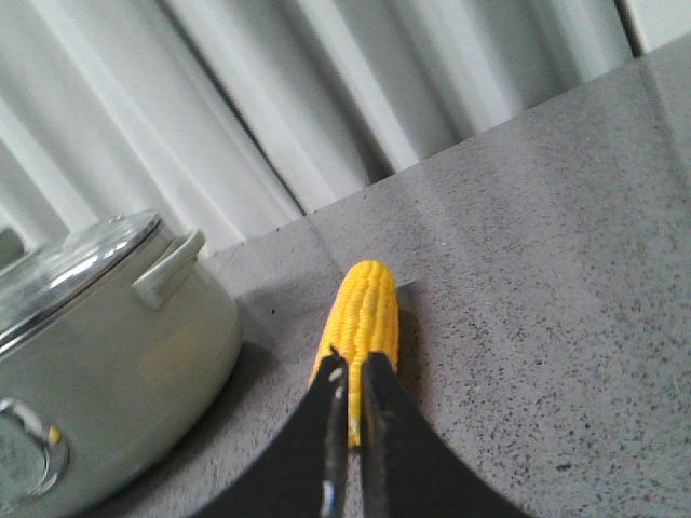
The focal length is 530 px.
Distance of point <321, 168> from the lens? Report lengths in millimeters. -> 720
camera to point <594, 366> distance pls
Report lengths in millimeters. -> 260
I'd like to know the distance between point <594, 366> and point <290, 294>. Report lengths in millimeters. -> 328
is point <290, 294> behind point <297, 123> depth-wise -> No
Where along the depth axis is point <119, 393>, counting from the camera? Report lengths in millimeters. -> 346
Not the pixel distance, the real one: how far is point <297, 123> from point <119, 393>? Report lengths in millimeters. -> 440
